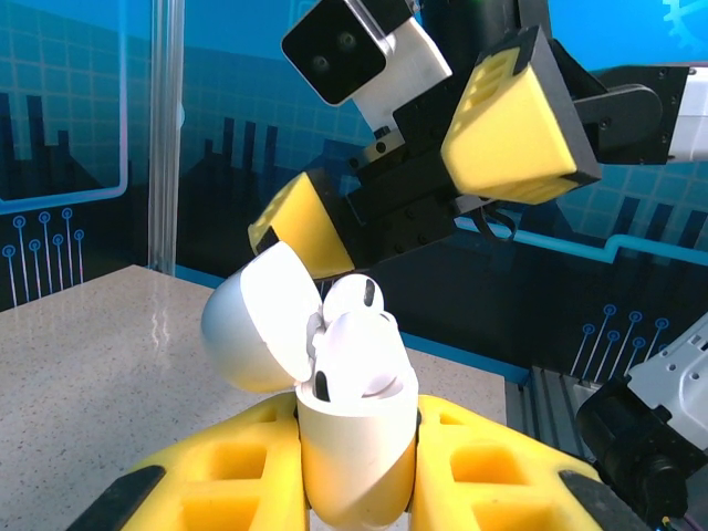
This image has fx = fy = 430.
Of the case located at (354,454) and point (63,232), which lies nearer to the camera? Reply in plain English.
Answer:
Weighing the case located at (354,454) against point (63,232) for camera distance, the nearer is the case located at (354,454).
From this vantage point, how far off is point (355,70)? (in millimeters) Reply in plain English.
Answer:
Along the camera's viewing axis, point (355,70) is 202 millimeters out.
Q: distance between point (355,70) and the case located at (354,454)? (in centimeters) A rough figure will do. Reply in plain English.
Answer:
From point (355,70) to the case located at (354,454) it is 18 centimeters.
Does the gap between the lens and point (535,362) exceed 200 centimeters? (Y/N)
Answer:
N.
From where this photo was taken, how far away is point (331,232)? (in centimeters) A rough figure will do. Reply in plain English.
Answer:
Seen from the camera, point (331,232) lies at a depth of 22 centimeters.
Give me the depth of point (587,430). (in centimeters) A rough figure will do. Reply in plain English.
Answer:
From the lens, point (587,430) is about 39 centimeters away.
